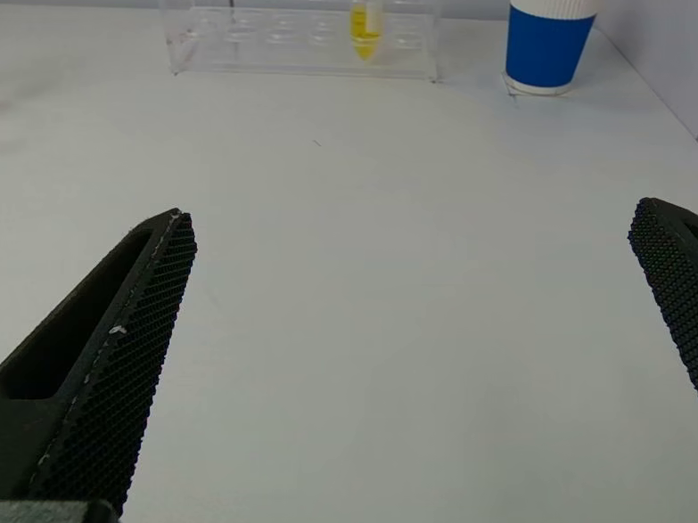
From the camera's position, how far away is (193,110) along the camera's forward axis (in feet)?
1.510

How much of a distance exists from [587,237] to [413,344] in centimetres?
14.1

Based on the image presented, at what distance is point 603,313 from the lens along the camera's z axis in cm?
29.7

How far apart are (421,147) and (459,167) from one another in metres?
0.037

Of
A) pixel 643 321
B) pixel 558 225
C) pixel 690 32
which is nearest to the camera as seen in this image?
pixel 643 321

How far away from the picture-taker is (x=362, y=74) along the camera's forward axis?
51.7 cm

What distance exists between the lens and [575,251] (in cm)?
33.5

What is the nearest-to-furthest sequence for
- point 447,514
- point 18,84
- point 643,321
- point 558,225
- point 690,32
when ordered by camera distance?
point 447,514, point 643,321, point 558,225, point 690,32, point 18,84

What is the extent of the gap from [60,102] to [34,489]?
1.551 feet

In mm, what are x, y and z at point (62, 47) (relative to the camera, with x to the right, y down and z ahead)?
(-274, -205, 557)

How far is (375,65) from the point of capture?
1.694ft

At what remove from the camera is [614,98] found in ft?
1.612

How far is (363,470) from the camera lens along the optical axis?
23.1 cm

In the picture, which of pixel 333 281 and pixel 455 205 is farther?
pixel 455 205

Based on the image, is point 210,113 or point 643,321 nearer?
point 643,321

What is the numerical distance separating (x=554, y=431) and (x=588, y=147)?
258 mm

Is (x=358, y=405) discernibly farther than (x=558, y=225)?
No

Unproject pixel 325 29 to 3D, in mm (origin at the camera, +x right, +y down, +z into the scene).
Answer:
(-24, -239, 592)

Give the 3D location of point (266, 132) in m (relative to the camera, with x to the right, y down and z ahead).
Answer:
(-0.061, -0.097, 0.437)

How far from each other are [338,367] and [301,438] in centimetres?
4.0

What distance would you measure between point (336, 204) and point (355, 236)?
35 mm

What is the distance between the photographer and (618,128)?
0.452 m

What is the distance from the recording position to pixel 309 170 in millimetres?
397
